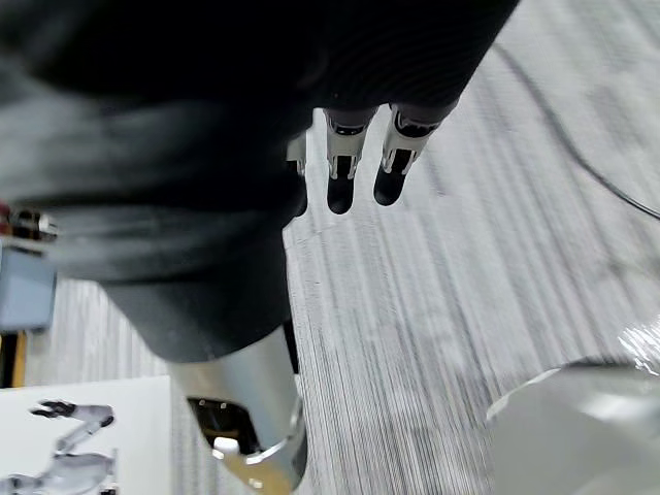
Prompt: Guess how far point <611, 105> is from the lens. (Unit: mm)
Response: around 457 millimeters

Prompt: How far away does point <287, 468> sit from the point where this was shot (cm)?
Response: around 7.9 centimeters

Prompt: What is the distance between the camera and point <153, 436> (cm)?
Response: around 91.4 centimeters

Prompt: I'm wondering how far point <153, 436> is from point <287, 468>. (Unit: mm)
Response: around 1075 millimeters

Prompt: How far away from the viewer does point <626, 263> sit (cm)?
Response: around 42.7 centimeters

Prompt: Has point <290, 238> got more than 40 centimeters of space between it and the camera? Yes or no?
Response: yes

